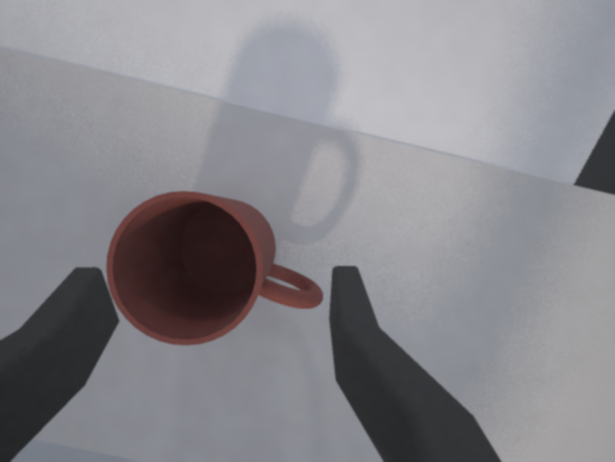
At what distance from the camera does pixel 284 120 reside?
0.923 feet

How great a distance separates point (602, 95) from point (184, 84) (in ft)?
1.053

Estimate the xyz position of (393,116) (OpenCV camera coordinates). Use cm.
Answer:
(6.6, -8.7, 28.5)

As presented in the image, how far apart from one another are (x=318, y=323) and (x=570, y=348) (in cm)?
20.1

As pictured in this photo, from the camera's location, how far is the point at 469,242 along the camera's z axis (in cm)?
29.0

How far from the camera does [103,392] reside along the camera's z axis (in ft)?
0.945

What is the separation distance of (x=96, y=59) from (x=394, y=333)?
1.003ft

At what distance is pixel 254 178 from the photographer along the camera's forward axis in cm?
28.3

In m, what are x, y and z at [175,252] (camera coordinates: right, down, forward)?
(-0.095, 0.016, 0.269)

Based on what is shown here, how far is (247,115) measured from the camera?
280 mm

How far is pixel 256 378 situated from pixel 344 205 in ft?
0.494

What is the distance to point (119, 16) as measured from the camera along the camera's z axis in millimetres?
276

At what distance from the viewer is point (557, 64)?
0.286 meters

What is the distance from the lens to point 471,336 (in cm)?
29.4
